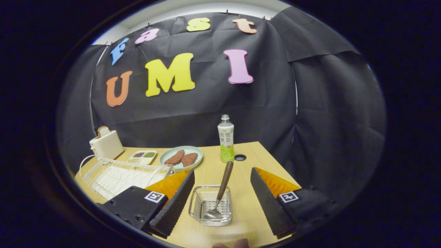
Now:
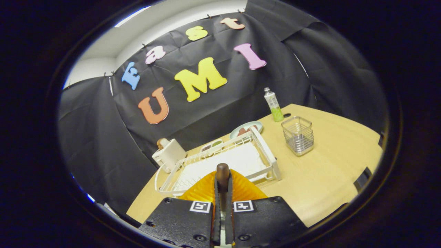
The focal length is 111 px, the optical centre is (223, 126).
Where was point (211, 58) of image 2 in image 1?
[191, 55]
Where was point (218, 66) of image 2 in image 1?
[193, 66]
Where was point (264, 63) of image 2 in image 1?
[250, 80]
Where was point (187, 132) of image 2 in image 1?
[135, 128]
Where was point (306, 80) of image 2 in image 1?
[291, 117]
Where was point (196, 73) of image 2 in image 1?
[167, 66]
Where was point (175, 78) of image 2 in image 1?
[146, 65]
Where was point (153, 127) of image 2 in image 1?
[109, 109]
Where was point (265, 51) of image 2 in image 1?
[261, 66]
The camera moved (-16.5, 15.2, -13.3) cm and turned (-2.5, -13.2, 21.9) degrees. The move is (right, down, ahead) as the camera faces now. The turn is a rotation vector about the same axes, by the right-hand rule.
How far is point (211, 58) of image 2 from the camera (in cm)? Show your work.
In image 1: (191, 55)
Lens distortion: too large to triangulate
Depth by eye ≈ 73.3 cm
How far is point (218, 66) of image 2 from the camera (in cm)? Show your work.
In image 1: (193, 66)
Lens distortion: too large to triangulate
Depth by eye ≈ 75.6 cm
